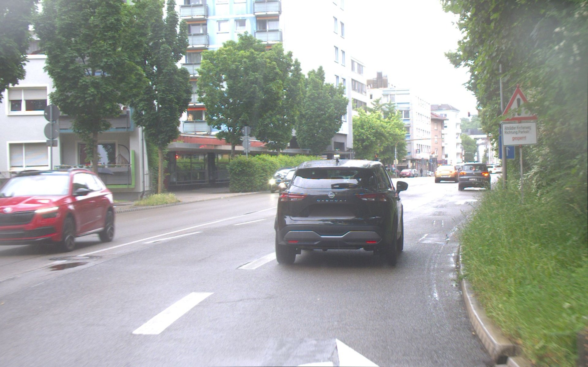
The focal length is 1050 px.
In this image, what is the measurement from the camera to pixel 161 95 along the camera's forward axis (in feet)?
158

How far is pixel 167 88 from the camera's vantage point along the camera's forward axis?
158 feet

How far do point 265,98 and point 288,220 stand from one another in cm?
5143

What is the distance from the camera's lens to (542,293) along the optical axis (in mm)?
8723

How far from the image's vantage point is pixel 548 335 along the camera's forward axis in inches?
287

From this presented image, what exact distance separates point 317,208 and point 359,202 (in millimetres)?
649

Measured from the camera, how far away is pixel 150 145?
174 feet

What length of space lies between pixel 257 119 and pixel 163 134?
719 inches

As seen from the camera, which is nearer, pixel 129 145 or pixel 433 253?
pixel 433 253

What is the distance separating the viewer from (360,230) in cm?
1472

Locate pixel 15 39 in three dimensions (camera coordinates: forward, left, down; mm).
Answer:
(28172, 7428, -3755)

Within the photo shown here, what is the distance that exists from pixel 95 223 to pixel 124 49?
2134 cm

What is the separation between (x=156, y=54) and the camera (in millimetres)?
50009

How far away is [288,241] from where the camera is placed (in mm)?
14855

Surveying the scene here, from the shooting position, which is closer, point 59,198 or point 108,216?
point 59,198

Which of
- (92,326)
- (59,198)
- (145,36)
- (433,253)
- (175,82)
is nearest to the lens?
(92,326)

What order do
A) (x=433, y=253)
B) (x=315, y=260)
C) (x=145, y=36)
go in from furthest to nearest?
(x=145, y=36) → (x=433, y=253) → (x=315, y=260)

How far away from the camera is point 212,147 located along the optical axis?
228ft

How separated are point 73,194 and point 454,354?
494 inches

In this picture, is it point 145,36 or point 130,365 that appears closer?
point 130,365

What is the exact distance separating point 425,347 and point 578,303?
5.43ft

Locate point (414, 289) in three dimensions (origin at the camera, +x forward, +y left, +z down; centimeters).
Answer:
(1280, -149, 133)

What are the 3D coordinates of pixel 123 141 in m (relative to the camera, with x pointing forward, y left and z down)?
(53.64, 8.62, -1.94)
